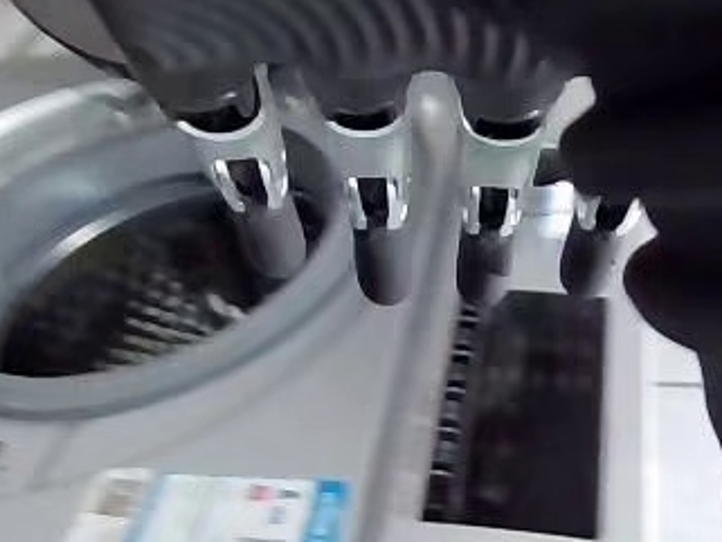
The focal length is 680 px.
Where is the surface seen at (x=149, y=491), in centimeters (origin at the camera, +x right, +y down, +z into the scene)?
(-9.4, 10.1, 32.6)

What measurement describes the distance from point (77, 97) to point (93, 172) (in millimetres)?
134

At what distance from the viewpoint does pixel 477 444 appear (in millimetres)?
292

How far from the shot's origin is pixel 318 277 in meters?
0.42

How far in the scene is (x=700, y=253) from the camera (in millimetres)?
59

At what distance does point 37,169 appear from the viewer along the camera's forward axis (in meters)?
0.60

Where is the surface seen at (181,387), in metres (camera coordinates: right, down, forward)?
(-0.090, 0.062, 0.374)

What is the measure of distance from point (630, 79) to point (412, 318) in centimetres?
30.4

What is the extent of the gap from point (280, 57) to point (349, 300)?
0.30 m

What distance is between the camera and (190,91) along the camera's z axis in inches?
4.92

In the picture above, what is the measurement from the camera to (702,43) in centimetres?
5.3

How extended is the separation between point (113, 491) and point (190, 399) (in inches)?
2.17

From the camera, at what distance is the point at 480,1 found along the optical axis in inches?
2.82

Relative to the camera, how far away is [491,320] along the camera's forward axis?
0.34 meters

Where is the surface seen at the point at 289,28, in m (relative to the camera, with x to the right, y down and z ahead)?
(-0.008, -0.028, 0.092)

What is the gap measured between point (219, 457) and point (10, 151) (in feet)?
1.48

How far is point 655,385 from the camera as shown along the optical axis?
295mm
